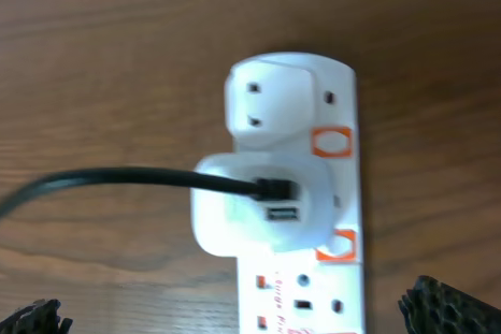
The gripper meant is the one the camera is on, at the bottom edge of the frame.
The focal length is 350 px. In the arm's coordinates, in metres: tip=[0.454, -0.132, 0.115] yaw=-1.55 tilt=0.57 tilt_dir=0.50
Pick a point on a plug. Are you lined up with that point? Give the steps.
Plug: pixel (240, 223)
Spot straight below the gripper: (270, 268)
Error right in the picture ≈ -0.009 m
Error up in the picture ≈ 0.025 m
Picture right, in the arm's axes = (cos(yaw), sin(yaw)) = (cos(-1.55), sin(-1.55)) = (0.021, -1.000)
Picture up, in the arm's axes = (-sin(yaw), cos(yaw)) = (1.000, 0.021)
Move = error right × picture right + error up × picture up = -0.009 × (0.021, -1.000) + 0.025 × (1.000, 0.021) = (0.025, 0.010) m
New position = tip + move = (0.454, -0.132) + (0.025, 0.010) = (0.479, -0.122) m
Length of the move = √(0.025² + 0.010²) = 0.027 m
Lined up (within 0.02 m)? 0.027 ≥ 0.02, so no
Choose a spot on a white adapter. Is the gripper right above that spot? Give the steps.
White adapter: pixel (290, 89)
Spot straight below the gripper: (270, 268)
Error right in the picture ≈ 0.011 m
Error up in the picture ≈ 0.097 m
Picture right, in the arm's axes = (cos(yaw), sin(yaw)) = (cos(-1.55), sin(-1.55)) = (0.021, -1.000)
Picture up, in the arm's axes = (-sin(yaw), cos(yaw)) = (1.000, 0.021)
Move = error right × picture right + error up × picture up = 0.011 × (0.021, -1.000) + 0.097 × (1.000, 0.021) = (0.097, -0.009) m
New position = tip + move = (0.454, -0.132) + (0.097, -0.009) = (0.551, -0.141) m
Length of the move = √(0.097² + (-0.009)²) = 0.097 m
Lined up (within 0.02 m)? 0.097 ≥ 0.02, so no
